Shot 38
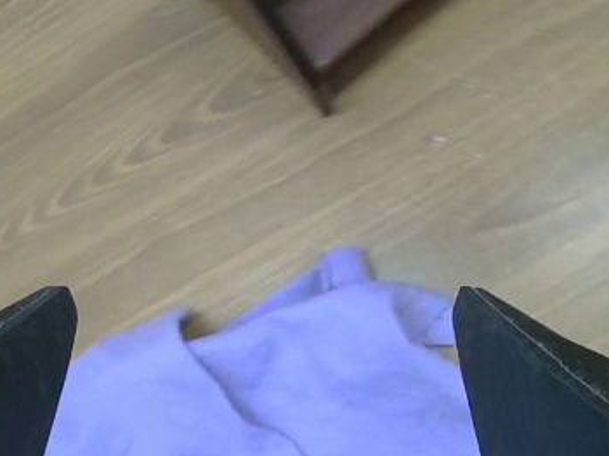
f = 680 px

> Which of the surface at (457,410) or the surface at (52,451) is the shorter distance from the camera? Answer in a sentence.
That would be the surface at (457,410).
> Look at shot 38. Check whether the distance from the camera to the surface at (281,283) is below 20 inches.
yes
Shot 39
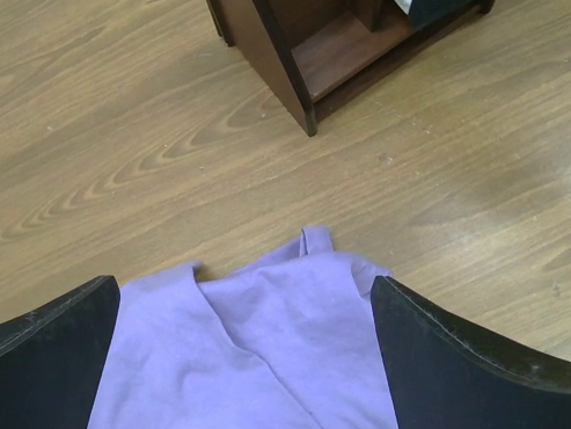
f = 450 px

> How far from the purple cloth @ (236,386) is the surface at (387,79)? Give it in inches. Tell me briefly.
About 10.7 inches, straight-line.
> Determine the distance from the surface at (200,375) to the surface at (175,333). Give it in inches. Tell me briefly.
Roughly 1.4 inches.
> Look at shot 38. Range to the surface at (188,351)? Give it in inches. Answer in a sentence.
The camera is 13.6 inches from the surface at (188,351).
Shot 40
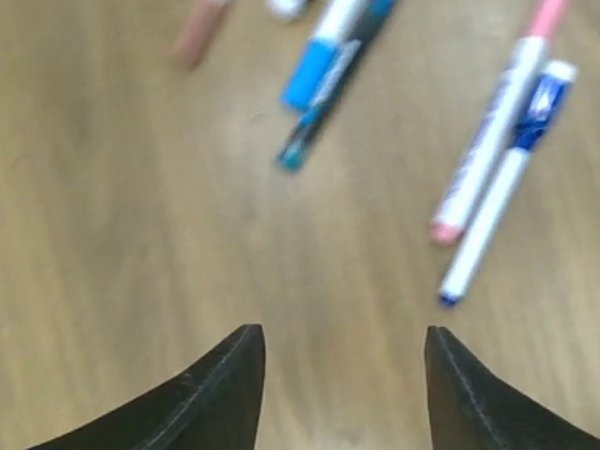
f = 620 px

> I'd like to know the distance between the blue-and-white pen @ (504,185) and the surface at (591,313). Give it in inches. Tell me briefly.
Looks like 2.6 inches.
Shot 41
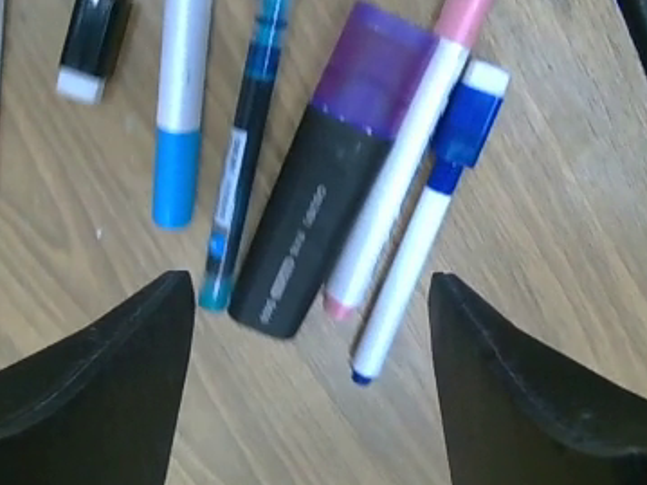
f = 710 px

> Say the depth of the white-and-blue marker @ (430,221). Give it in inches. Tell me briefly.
8.5 inches, roughly.
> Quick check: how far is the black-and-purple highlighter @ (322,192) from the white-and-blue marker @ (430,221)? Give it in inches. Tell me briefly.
About 1.4 inches, straight-line.
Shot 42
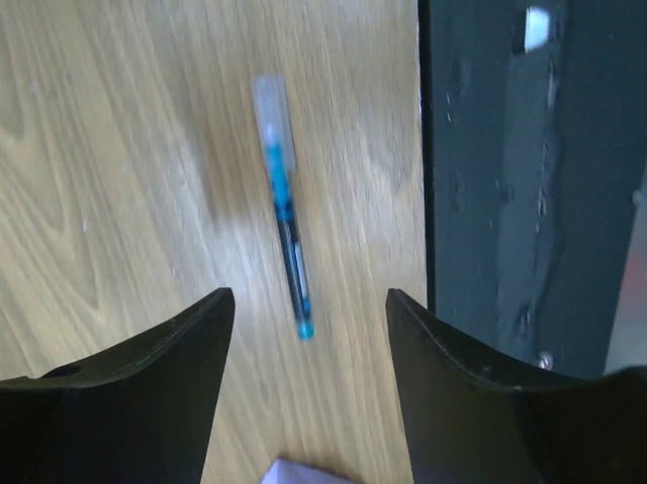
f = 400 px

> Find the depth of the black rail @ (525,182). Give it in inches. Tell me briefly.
Somewhere near 8.5 inches.
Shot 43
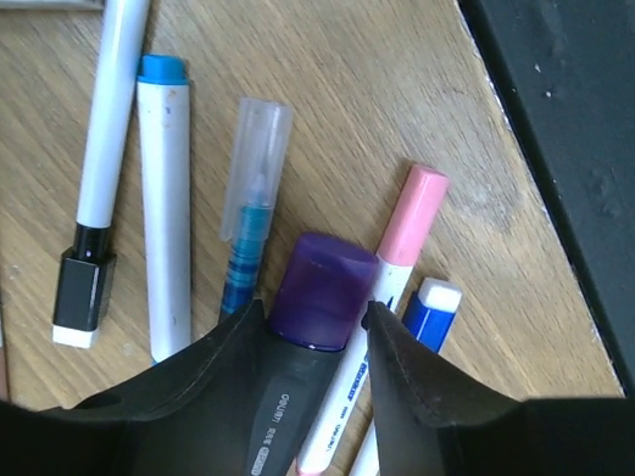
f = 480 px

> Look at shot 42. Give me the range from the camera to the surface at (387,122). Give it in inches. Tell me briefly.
About 7.6 inches from the camera.
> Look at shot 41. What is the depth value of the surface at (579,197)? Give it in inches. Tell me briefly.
Depth: 8.8 inches.
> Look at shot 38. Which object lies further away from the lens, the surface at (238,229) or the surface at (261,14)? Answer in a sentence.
The surface at (238,229) is more distant.
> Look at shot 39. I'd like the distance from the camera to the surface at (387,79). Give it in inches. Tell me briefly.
15.2 inches or so.
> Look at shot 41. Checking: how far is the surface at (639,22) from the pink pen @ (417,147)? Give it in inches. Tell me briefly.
approx 3.0 inches
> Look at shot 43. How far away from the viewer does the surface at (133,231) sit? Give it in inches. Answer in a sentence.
Its depth is about 5.9 inches.
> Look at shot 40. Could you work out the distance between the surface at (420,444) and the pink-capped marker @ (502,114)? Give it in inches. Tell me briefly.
Estimated: 5.7 inches.
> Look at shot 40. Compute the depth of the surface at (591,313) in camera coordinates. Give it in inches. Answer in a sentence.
It's 9.8 inches away.
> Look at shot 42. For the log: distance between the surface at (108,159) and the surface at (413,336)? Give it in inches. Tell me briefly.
Approximately 6.3 inches.
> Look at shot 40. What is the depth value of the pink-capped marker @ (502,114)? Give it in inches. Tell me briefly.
Close to 9.9 inches.
